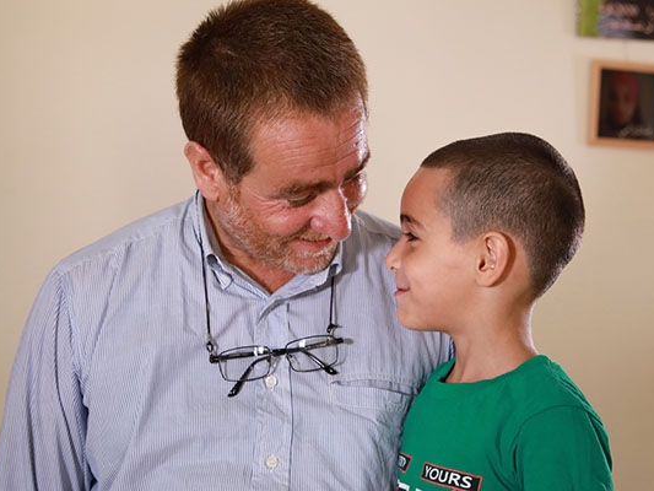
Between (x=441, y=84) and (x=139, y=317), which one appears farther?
(x=441, y=84)

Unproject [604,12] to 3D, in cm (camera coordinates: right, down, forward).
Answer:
(85, -71, 282)

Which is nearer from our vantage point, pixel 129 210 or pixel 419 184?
pixel 419 184

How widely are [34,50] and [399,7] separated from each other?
3.39 ft

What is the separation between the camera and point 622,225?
2.92 m

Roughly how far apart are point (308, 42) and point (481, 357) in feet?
1.84

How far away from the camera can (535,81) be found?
282 centimetres

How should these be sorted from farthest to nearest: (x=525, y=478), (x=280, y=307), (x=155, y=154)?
(x=155, y=154)
(x=280, y=307)
(x=525, y=478)

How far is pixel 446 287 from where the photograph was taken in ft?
4.84

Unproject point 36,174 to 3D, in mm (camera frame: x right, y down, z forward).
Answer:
(-776, -188, 2469)

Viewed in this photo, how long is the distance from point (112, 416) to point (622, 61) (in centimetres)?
205

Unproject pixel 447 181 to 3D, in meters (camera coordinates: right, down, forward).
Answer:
(0.19, -0.10, 1.49)

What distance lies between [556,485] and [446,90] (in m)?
1.71

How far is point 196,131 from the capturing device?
152cm

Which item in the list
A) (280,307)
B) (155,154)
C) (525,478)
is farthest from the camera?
(155,154)

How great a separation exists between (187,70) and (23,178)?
110 centimetres

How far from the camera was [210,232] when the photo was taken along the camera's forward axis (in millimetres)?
1556

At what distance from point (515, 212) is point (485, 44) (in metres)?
1.46

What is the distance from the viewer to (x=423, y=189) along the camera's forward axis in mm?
1516

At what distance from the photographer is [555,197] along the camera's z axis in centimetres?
145

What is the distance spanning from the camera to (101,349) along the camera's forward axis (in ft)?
4.81

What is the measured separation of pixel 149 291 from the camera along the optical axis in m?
1.50

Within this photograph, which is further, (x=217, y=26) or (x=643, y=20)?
(x=643, y=20)
